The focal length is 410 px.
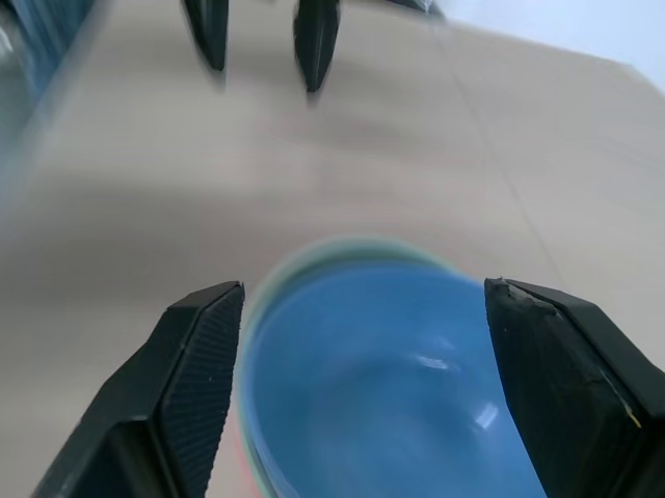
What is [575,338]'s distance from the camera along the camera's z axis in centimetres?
6.8

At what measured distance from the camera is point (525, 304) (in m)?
0.08

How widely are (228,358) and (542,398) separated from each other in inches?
2.42

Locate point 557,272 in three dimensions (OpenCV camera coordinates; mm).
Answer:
(185, 19, 326)

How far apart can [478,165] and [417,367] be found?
25.5cm

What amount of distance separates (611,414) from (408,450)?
14.9cm

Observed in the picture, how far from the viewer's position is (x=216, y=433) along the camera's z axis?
7.7 cm

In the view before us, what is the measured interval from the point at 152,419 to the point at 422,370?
0.559 feet

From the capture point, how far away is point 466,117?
442 millimetres

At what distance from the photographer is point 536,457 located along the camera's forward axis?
7.5 cm

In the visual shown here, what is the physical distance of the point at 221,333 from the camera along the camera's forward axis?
0.08 metres

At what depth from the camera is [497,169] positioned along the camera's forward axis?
39.8 cm

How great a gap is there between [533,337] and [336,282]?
113 millimetres

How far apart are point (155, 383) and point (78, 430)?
0.46 inches

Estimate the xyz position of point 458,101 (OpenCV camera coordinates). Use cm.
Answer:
(14.9, -16.7, 46.1)

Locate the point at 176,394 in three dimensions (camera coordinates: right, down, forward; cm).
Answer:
(-2.3, 2.2, 6.1)

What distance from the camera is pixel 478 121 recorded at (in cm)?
44.4

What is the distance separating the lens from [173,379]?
62 mm
